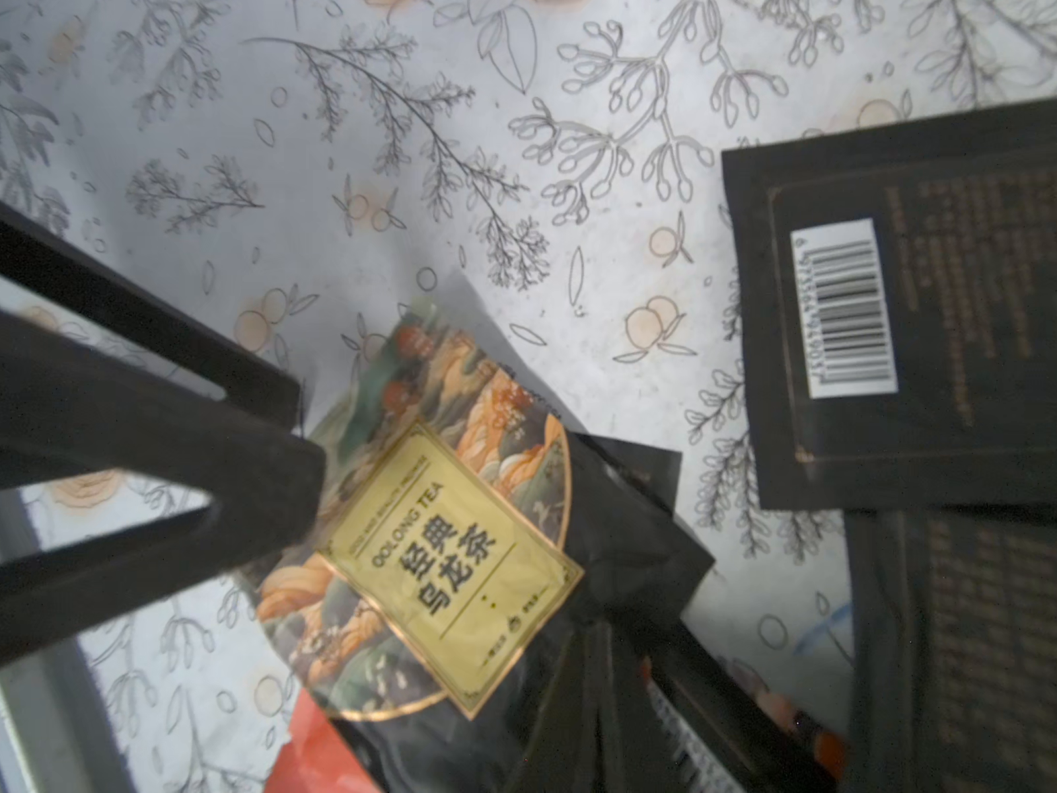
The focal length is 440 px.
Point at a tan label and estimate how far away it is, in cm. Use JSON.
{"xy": [467, 579], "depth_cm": 9.7}
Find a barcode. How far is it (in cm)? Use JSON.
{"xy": [850, 365], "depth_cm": 9.2}
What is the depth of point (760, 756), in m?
0.08
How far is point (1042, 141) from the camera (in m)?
0.09
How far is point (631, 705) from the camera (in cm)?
7.0
